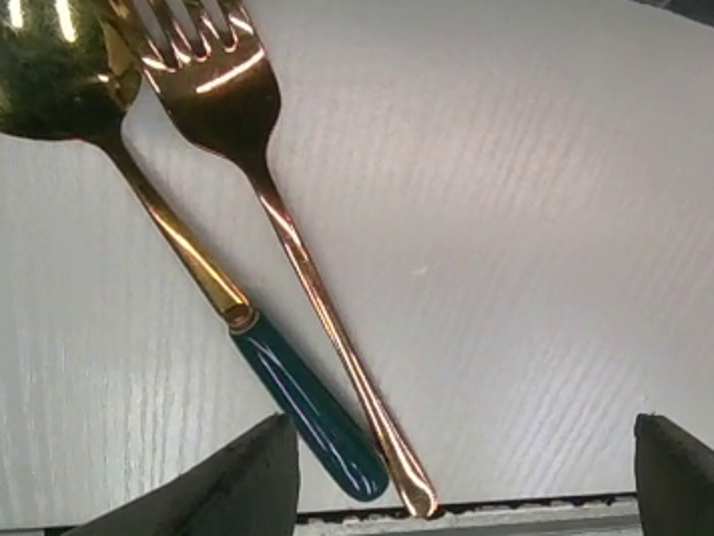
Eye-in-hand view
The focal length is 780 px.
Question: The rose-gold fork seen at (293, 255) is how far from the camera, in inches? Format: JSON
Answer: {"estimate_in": 8}

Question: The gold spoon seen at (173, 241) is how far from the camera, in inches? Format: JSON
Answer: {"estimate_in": 7}

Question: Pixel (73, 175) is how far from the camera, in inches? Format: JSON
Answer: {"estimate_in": 7}

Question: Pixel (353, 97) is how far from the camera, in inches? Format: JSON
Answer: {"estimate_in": 7}

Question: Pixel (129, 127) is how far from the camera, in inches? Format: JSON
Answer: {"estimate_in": 7}

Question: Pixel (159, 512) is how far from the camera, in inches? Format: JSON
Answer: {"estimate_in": 4}

